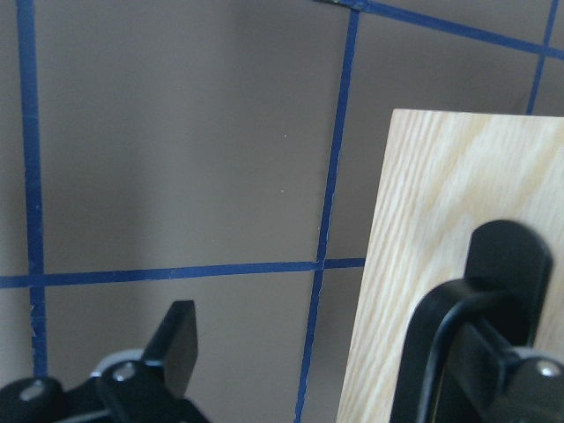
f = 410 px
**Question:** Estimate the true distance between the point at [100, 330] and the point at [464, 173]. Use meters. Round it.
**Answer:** Approximately 0.31 meters

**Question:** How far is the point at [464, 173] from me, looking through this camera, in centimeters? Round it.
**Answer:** Approximately 16 centimeters

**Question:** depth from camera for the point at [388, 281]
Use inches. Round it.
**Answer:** Approximately 8 inches

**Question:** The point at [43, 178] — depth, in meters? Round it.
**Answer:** Approximately 0.29 meters

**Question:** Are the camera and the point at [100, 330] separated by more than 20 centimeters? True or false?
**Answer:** True

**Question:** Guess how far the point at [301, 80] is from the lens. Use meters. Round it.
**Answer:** Approximately 0.35 meters

